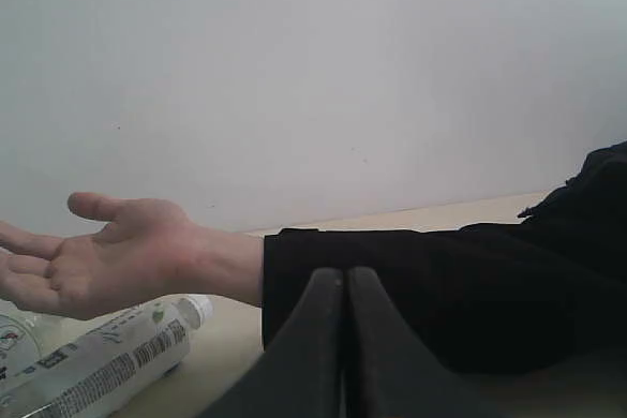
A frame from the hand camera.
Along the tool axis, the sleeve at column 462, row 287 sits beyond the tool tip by 19.5 centimeters.
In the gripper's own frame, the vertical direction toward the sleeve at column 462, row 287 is down.
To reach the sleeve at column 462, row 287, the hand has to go right.
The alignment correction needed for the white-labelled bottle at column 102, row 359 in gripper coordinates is 18.1 centimeters to the left and 21.2 centimeters down.
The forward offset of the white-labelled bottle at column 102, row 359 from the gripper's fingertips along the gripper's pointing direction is 23.0 centimeters.
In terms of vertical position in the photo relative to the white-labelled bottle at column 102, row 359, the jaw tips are further up.
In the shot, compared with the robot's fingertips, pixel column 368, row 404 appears lower.
